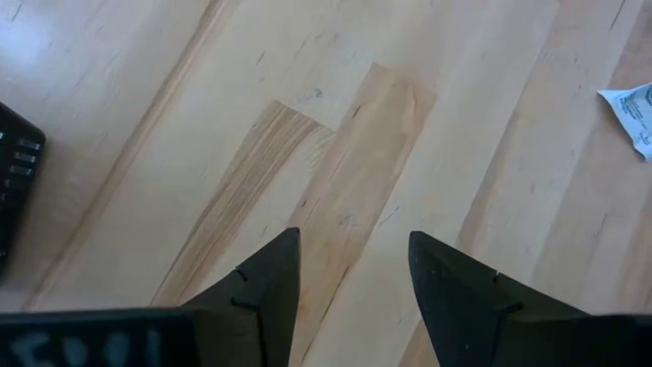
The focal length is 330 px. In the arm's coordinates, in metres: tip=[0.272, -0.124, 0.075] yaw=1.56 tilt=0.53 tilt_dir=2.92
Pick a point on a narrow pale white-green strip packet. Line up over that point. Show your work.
Narrow pale white-green strip packet: at (630, 102)
Where the gripper would land: (331, 243)
Gap right in the image ~ 0.175 m
Gap up in the image ~ 0.082 m
Image right, in the arm's axes = (cos(yaw), sin(yaw)) = (cos(1.56), sin(1.56)) = (0.011, 1.000)
Image up, in the arm's axes = (-sin(yaw), cos(yaw)) = (-1.000, 0.011)
Move = gap right * image right + gap up * image up = 0.175 * (0.011, 1.000) + 0.082 * (-1.000, 0.011) = (-0.080, 0.176) m
New position = tip + move = (0.272, -0.124) + (-0.080, 0.176) = (0.192, 0.052) m
Length of the move = sqrt((-0.080)**2 + 0.176**2) = 0.193 m
Lined up already (within 0.02 m)? 0.193 >= 0.02, so no
